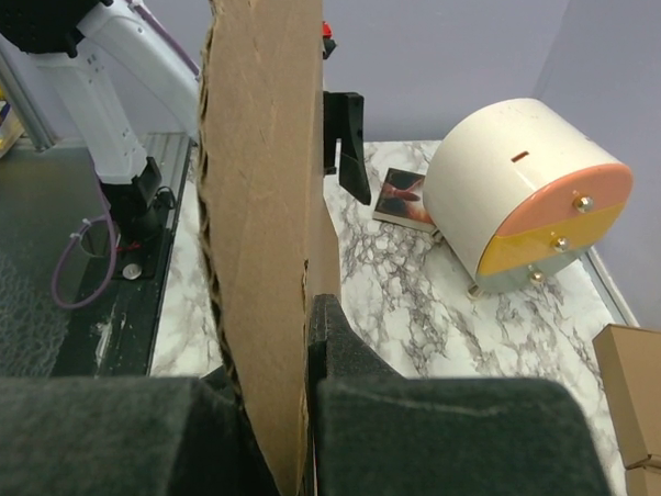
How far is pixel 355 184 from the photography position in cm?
46.9

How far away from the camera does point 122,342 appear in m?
0.622

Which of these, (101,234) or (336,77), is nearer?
(101,234)

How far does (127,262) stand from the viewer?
0.704 m

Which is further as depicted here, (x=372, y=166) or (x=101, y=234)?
(x=372, y=166)

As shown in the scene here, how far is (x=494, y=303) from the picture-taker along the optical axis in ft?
2.250

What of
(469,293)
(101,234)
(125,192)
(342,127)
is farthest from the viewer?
(101,234)

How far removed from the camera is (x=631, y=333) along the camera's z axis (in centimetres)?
60.0

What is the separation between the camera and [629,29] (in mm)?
669

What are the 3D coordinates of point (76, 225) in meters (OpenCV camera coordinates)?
(-0.450, -0.040, 0.761)

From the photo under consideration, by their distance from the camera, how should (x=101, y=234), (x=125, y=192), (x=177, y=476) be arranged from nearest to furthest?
(x=177, y=476) < (x=125, y=192) < (x=101, y=234)

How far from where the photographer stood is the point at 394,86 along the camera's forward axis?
89.5 centimetres

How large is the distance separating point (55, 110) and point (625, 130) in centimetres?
105.4

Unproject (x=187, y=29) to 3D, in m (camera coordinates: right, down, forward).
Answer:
(-0.259, -0.395, 0.774)

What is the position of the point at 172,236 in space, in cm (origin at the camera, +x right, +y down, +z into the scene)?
(-27.5, -2.0, 75.6)

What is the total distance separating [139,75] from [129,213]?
24.8 cm

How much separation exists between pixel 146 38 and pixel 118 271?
38.1 centimetres

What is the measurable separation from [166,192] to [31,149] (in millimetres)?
344

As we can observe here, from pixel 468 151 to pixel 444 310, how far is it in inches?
9.62

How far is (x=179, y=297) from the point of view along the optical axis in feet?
2.213

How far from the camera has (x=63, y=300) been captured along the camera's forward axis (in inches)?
26.06

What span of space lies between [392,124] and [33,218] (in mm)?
735

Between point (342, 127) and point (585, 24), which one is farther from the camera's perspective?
point (585, 24)
